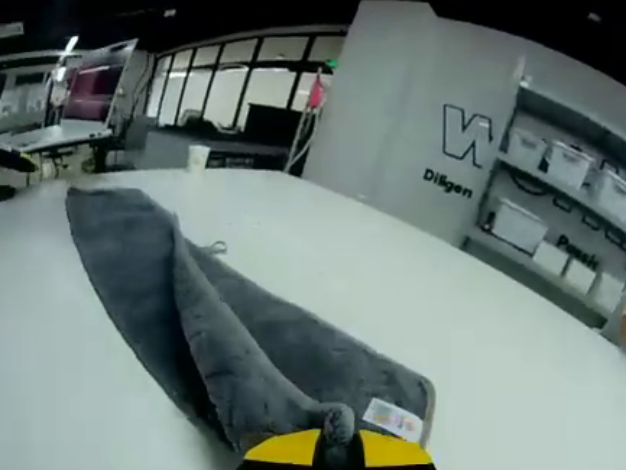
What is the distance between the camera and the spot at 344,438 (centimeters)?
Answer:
9.9 cm
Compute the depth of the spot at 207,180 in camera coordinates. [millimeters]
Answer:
878 mm
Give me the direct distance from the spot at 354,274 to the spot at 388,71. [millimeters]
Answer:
2695 mm
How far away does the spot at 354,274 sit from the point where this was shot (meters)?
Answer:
0.497 m
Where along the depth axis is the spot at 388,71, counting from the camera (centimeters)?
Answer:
254.8 cm
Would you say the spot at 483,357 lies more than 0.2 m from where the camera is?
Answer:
Yes
